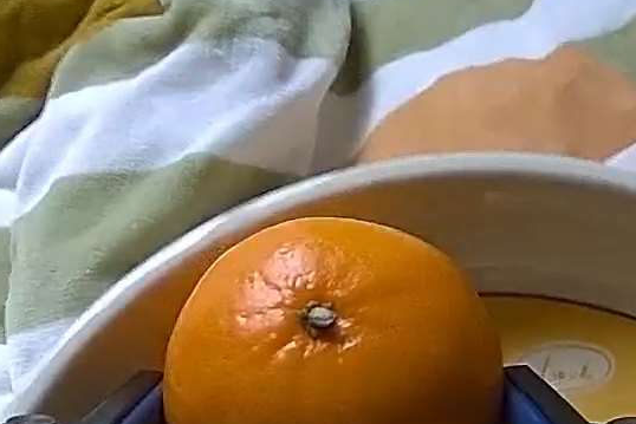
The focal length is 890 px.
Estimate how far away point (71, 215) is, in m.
0.383
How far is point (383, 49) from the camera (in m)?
0.514
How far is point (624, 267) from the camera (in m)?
0.178
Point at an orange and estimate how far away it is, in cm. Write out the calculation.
Position in the image: (336, 363)
Edges: (164, 382), (500, 382)
Size in pixels = 500 - 164 = 336 px
True size ~ 5.1 cm
Distance = focal length * true size / size in pixels = 890 * 5.1 / 336 = 13.5 cm
